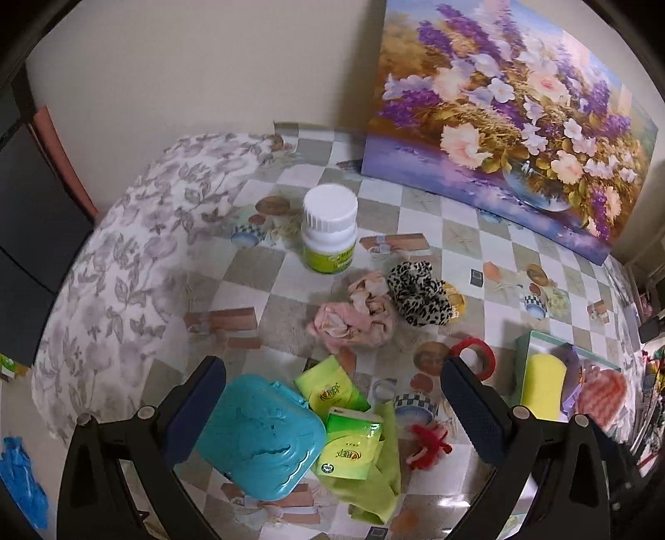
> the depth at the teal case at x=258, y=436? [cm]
Maybe 14.4 centimeters.
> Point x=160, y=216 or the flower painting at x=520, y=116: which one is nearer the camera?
The flower painting at x=520, y=116 is closest.
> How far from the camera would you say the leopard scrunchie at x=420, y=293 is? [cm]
Looks like 25.4 centimeters.
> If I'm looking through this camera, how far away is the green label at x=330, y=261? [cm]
Roughly 26.3 centimeters.
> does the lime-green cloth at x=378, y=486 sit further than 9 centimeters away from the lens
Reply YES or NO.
YES
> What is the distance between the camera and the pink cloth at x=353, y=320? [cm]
Its depth is about 25.5 centimeters.
